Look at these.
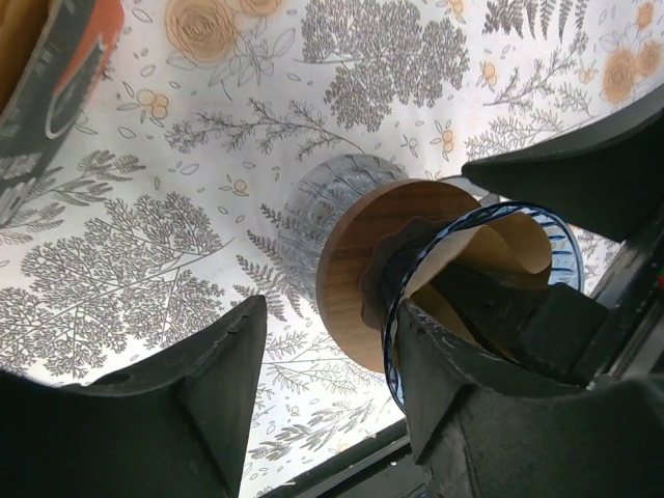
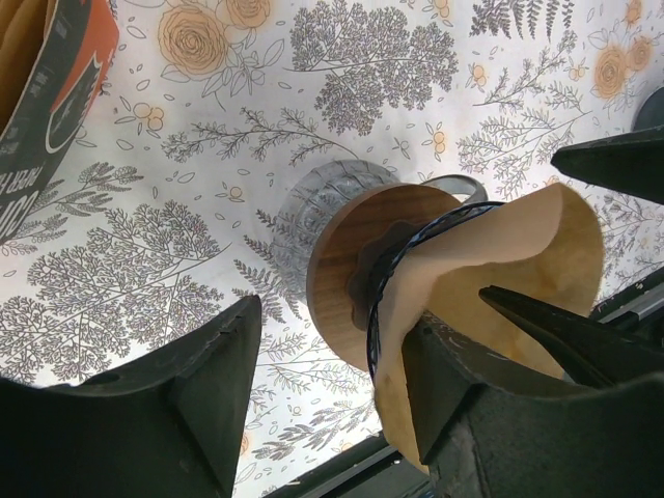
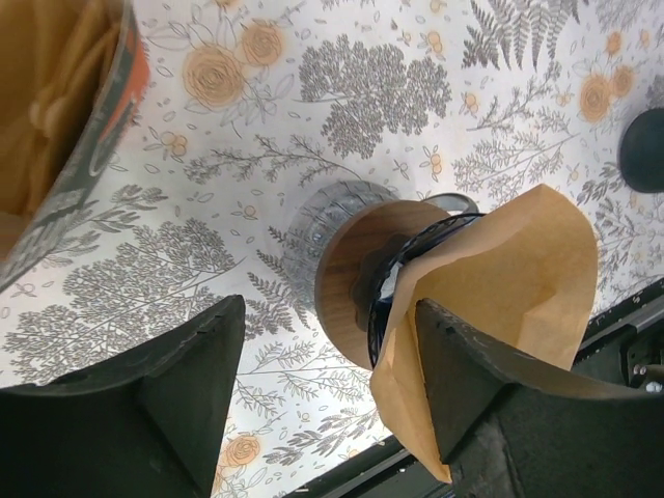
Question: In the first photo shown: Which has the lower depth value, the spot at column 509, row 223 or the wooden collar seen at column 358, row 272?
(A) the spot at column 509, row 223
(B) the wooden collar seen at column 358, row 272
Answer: A

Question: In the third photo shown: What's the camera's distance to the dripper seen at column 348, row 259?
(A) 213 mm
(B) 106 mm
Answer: A

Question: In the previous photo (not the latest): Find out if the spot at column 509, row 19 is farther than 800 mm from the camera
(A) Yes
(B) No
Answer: B

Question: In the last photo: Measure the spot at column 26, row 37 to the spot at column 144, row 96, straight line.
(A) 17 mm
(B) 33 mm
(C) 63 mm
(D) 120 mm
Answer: C

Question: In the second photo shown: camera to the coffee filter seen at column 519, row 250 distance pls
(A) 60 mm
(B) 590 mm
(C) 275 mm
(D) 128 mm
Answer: D

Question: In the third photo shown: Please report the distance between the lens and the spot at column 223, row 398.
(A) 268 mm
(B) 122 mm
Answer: B

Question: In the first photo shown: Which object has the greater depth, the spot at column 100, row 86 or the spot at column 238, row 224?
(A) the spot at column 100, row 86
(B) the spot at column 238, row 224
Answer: B

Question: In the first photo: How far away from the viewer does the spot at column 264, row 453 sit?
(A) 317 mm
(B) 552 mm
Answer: A

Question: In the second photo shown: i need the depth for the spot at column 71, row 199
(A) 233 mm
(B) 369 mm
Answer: A

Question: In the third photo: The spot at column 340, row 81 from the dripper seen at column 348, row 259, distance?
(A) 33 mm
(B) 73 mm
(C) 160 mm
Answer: C

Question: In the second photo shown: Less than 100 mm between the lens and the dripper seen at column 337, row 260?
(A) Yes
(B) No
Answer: B

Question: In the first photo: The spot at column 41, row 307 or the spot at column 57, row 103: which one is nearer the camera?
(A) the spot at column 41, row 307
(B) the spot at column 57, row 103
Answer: B

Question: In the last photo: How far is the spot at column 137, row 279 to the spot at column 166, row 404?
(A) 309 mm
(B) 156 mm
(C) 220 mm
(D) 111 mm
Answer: C

